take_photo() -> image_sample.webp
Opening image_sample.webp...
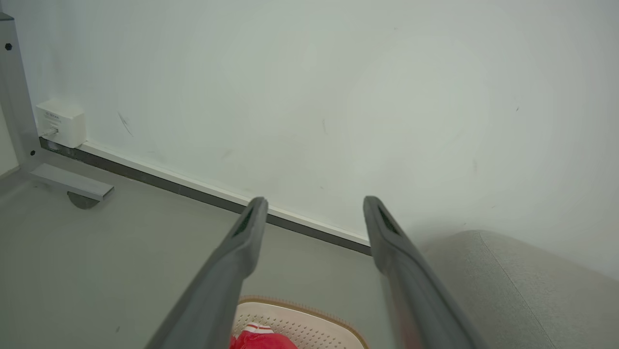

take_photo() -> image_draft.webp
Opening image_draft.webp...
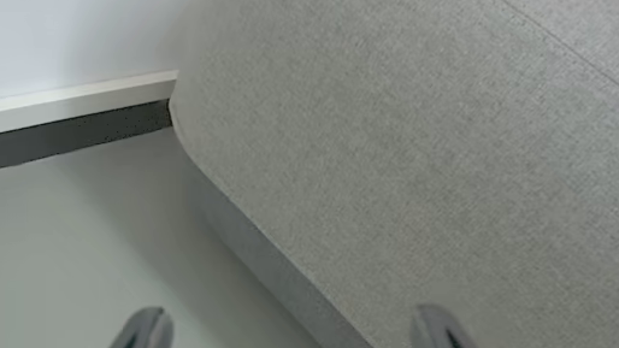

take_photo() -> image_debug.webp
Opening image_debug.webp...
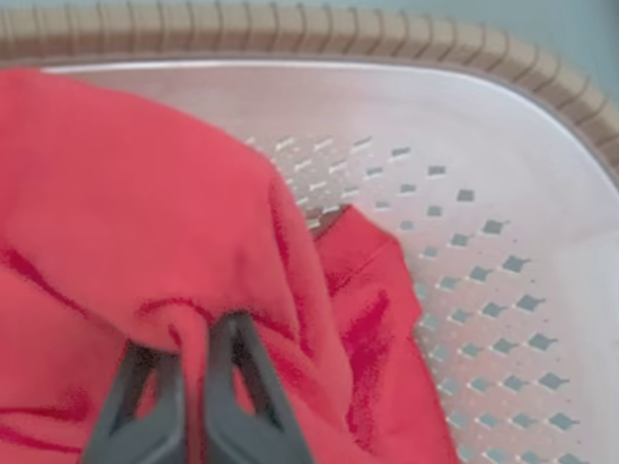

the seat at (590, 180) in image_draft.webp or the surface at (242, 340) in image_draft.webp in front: the seat at (590, 180) in image_draft.webp
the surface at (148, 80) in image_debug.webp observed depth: 17 cm
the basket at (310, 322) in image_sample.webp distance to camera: 45 cm
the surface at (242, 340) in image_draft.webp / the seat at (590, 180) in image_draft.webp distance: 31 cm
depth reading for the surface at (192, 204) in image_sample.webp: 71 cm
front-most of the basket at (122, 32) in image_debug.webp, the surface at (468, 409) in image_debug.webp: the basket at (122, 32) in image_debug.webp
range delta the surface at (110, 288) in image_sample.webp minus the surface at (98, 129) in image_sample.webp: -14 cm
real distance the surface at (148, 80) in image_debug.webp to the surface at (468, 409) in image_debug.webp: 15 cm
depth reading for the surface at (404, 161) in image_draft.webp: 36 cm
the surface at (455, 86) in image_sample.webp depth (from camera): 53 cm
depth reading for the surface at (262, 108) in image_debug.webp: 20 cm
